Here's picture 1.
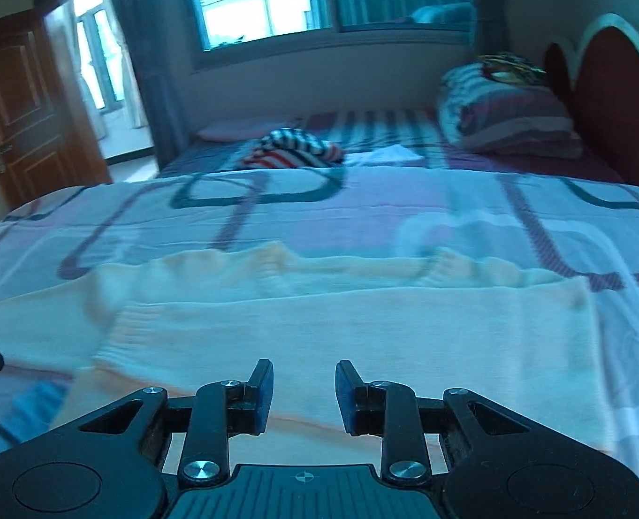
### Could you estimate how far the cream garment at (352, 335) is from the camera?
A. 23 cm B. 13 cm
A. 23 cm

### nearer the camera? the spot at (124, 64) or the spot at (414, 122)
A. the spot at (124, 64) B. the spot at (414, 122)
B. the spot at (414, 122)

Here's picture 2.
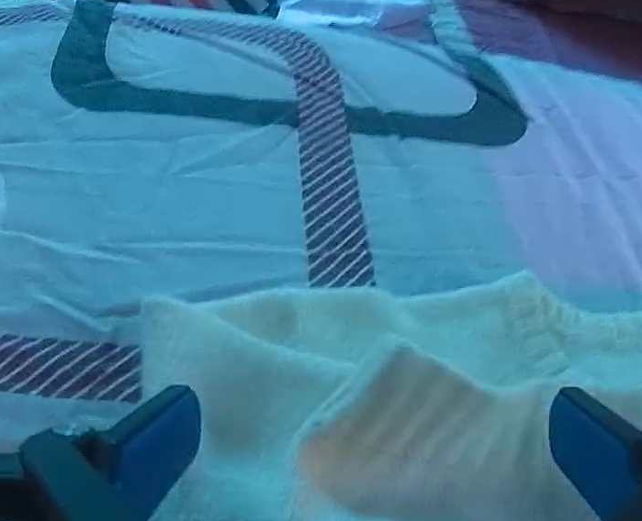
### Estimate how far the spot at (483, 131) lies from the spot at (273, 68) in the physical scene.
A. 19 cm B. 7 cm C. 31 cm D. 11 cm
D. 11 cm

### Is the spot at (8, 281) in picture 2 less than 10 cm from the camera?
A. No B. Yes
A. No

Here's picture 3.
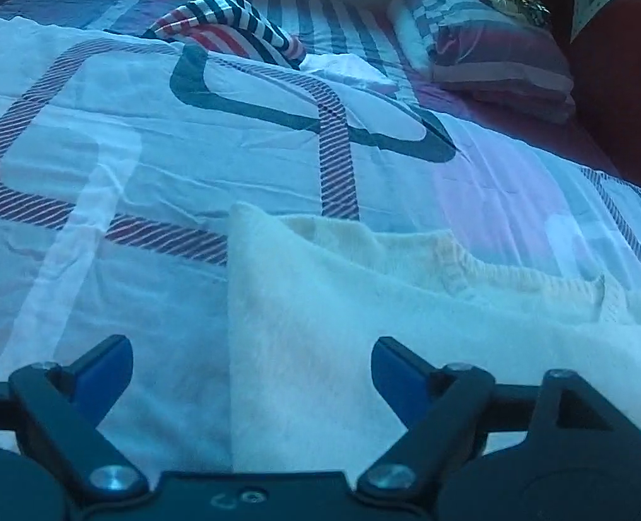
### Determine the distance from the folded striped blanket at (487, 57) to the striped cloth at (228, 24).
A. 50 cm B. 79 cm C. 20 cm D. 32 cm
B. 79 cm

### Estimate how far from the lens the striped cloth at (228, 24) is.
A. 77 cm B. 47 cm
A. 77 cm

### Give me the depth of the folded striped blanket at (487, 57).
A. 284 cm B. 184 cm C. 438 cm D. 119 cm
D. 119 cm

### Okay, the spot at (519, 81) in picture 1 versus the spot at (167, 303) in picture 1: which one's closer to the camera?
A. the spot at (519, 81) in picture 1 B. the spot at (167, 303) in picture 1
B. the spot at (167, 303) in picture 1

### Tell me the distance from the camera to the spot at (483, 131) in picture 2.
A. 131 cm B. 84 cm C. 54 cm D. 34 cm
D. 34 cm

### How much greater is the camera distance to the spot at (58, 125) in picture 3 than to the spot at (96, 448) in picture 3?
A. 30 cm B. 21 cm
B. 21 cm

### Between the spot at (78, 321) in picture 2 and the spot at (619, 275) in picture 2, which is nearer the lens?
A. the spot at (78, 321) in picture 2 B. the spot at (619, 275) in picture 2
A. the spot at (78, 321) in picture 2

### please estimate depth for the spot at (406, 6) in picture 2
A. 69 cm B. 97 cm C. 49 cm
B. 97 cm

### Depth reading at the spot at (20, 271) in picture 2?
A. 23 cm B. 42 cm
A. 23 cm

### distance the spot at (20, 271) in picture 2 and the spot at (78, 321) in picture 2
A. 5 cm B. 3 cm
B. 3 cm

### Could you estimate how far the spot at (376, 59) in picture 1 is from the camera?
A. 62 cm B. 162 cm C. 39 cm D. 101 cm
B. 162 cm

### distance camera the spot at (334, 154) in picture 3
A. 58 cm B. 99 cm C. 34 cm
C. 34 cm

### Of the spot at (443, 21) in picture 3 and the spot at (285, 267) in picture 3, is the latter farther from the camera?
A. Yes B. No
B. No

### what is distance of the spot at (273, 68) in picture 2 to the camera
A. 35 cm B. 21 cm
A. 35 cm

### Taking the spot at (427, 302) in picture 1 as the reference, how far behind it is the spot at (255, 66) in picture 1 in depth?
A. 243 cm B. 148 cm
B. 148 cm

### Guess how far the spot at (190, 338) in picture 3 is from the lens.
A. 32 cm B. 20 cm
B. 20 cm

